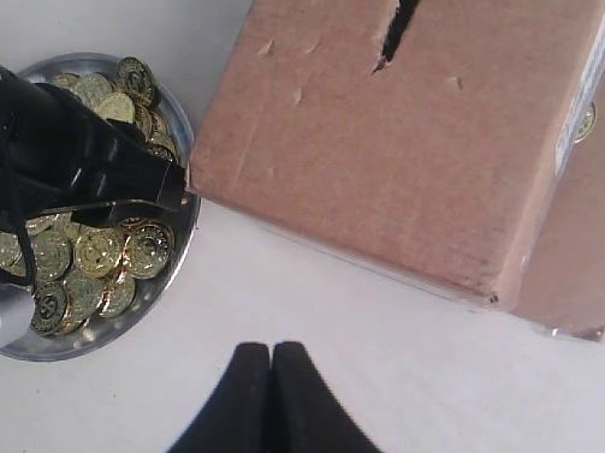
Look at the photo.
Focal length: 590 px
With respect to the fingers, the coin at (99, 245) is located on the left.
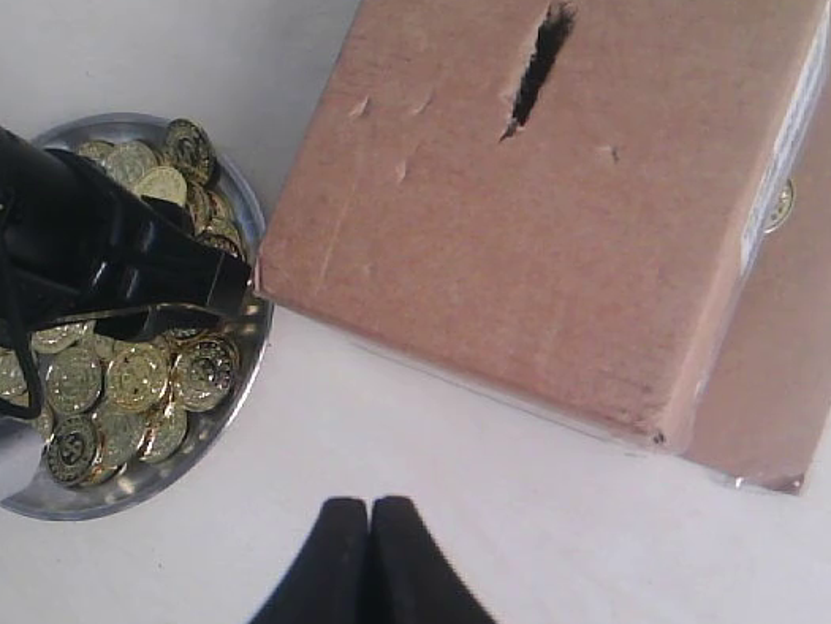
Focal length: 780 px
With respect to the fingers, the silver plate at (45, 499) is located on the left.
